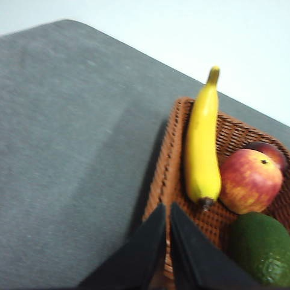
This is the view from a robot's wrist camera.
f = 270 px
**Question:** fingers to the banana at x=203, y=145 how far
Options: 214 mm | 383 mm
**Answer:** 214 mm

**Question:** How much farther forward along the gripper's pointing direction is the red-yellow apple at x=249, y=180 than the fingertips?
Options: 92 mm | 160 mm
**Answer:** 160 mm

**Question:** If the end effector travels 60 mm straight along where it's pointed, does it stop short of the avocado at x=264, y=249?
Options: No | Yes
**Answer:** Yes

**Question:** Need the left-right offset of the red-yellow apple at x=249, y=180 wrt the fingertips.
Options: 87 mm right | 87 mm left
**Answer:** 87 mm right

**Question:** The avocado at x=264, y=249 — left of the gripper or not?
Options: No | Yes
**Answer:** No

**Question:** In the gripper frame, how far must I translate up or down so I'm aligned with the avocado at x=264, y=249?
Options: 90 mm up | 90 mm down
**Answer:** 90 mm down

